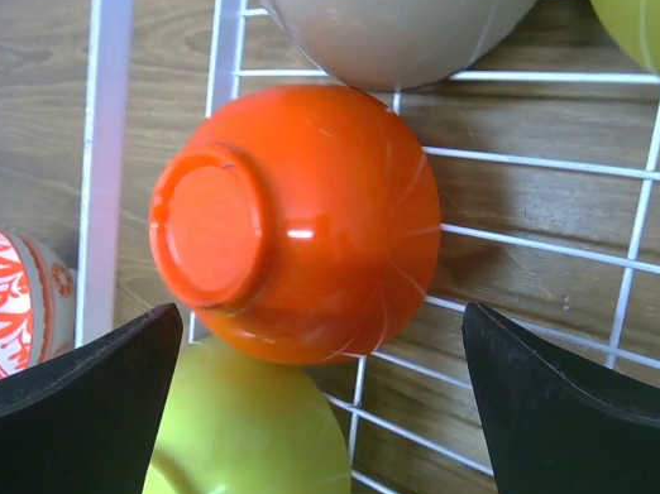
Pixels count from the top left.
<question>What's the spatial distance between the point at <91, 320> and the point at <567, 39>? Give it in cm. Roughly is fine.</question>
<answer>21 cm</answer>
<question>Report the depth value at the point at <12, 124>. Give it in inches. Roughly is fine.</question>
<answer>18 in</answer>
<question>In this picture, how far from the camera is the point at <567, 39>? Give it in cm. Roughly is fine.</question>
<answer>19 cm</answer>
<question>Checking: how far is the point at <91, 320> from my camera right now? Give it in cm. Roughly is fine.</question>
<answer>20 cm</answer>
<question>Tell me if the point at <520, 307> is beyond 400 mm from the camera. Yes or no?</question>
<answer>no</answer>
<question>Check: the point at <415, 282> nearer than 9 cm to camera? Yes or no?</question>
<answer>no</answer>
